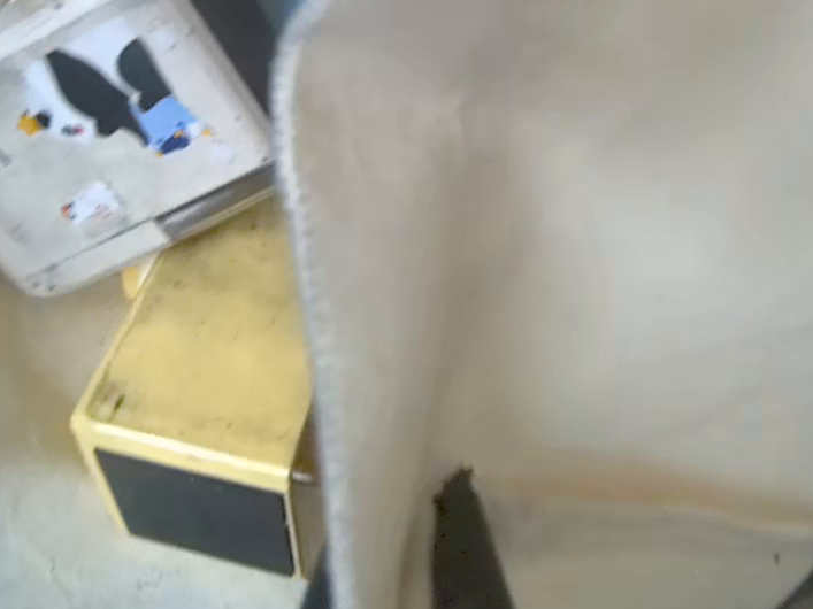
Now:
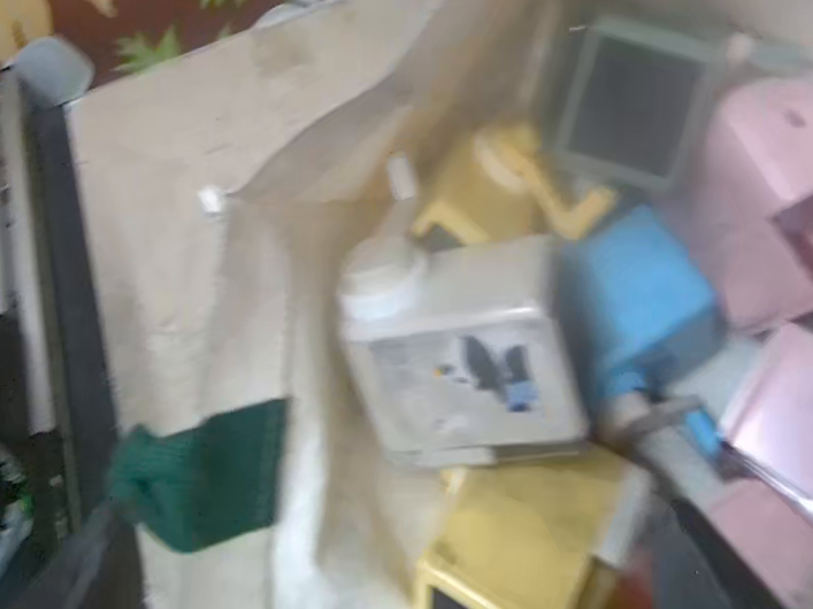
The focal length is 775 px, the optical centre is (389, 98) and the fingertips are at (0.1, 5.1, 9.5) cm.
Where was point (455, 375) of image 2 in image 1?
[59, 124]
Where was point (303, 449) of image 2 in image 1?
out of view
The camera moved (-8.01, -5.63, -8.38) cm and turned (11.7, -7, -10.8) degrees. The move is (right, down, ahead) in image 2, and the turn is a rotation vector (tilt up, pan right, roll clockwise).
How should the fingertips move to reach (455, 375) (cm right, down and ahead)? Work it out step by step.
In image 1: (59, 124)
Lens distortion: small
Without the rotation = (59, 124) rotated by (-11.7, 7, 10.8) degrees = (147, 227)
Disparity in x = 147 − 455 = -308 px
Pixels from centre = 147 − 389 = -242 px
Depth = (focal length × move right − pixels from centre × move ahead) ÷ disparity = (775 × (-8.01) − (-242) × (-8.38)) ÷ (-308) = (-6207.75 − 2027.96) ÷ (-308) = -8235.71 ÷ (-308) = 26.7 cm
Right of the camera ≈ 2.3 cm
Down from the camera ≈ 8.9 cm
Offset = (right, down, depth) − fingertips = (2.3, 8.9, 26.7) − (0.1, 5.1, 9.5) = (2.2, 3.8, 17.2) cm
Is that point where the fingertips would close? no
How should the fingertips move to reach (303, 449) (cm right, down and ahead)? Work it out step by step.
In image 1: out of view, so can't triangulate
Depth ≈ 25.1 cm
Right of the camera ≈ -2.8 cm
Down from the camera ≈ 10.6 cm
Offset = (right, down, depth) − fingertips = (-2.8, 10.6, 25.1) − (0.1, 5.1, 9.5) = (-2.9, 5.5, 15.6) cm
Is that point where the fingertips would close? no
